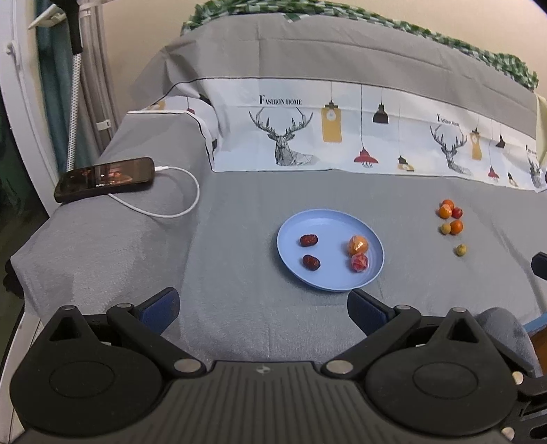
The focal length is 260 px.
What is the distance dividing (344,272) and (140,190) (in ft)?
1.157

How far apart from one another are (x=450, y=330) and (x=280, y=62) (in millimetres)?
775

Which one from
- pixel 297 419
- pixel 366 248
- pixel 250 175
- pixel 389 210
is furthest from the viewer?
pixel 250 175

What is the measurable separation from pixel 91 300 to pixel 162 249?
0.447ft

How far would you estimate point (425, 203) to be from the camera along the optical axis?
595 millimetres

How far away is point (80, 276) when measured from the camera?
21.5cm

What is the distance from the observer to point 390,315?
0.094 meters

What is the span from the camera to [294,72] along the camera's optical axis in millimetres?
671

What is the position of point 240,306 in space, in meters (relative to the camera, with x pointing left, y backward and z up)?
(0.050, -0.379, -0.129)

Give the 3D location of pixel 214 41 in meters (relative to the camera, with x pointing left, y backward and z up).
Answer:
(0.169, -0.609, 0.531)

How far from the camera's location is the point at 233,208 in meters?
0.555

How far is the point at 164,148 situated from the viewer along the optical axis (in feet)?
1.387

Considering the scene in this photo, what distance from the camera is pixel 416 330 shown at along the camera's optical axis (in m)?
0.080

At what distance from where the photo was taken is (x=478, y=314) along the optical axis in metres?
0.347

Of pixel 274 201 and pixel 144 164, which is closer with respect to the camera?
pixel 144 164

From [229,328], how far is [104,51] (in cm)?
108.2

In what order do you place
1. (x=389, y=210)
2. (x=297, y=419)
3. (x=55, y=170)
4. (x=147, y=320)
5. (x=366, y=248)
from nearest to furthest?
(x=297, y=419)
(x=147, y=320)
(x=366, y=248)
(x=389, y=210)
(x=55, y=170)

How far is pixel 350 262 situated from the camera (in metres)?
0.446

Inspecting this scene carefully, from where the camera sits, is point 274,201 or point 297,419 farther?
point 274,201

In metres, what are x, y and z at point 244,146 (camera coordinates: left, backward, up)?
(0.083, -0.718, 0.216)

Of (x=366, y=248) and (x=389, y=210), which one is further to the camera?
(x=389, y=210)

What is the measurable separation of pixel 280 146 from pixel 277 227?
0.310 metres

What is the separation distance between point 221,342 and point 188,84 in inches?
27.00
